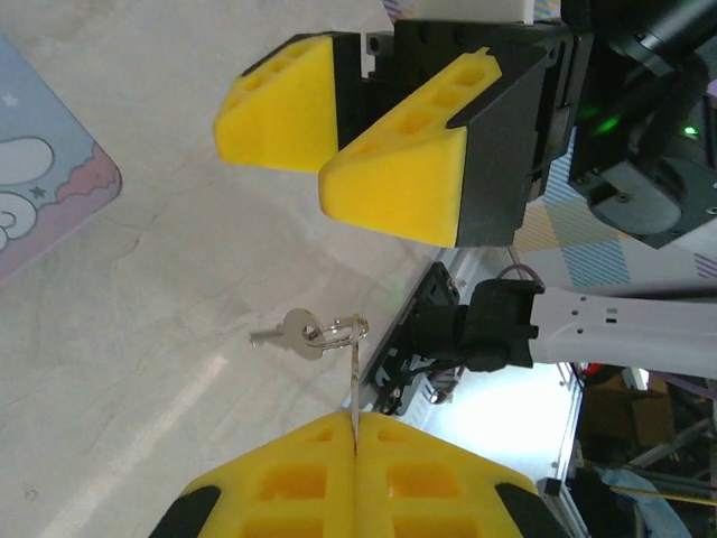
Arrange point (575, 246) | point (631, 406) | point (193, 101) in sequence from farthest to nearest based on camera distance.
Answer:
point (631, 406)
point (575, 246)
point (193, 101)

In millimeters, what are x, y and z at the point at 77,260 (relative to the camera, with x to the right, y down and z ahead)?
(-173, -6, 276)

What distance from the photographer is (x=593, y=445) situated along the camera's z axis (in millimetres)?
2190

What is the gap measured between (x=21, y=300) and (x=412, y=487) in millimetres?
272

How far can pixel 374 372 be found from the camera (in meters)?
0.46

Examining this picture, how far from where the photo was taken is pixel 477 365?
0.44 meters

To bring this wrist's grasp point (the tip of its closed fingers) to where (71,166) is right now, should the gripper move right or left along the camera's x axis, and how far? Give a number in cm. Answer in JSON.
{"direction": "left", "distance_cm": 13.7}

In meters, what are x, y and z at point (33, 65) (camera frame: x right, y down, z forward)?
(-0.197, -0.126, 0.268)

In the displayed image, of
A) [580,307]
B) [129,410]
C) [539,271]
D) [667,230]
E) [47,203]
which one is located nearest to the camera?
[47,203]

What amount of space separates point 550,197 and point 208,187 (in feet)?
1.78

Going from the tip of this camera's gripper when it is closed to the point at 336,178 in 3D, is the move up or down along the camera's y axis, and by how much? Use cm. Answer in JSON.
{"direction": "up", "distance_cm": 5.9}

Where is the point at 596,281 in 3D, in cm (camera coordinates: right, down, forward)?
(40.7, 1.9, 72.8)

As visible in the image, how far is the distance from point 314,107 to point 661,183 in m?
0.17

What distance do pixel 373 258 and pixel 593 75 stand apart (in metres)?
0.31

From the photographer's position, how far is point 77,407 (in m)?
0.27

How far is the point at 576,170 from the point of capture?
221 mm

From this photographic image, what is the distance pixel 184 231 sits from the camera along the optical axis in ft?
1.08

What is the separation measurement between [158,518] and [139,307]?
5.67 inches

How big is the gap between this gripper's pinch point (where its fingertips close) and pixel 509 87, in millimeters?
92

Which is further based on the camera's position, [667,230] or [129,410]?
[129,410]

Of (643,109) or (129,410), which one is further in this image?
(129,410)

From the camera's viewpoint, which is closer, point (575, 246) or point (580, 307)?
point (580, 307)

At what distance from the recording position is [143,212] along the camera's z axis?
0.31 m

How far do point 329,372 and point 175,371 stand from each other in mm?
155

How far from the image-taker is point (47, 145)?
0.21 meters

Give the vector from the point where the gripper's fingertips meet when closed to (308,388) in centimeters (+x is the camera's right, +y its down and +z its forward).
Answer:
(-4.1, 7.3, 31.1)

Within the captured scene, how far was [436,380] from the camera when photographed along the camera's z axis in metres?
0.55
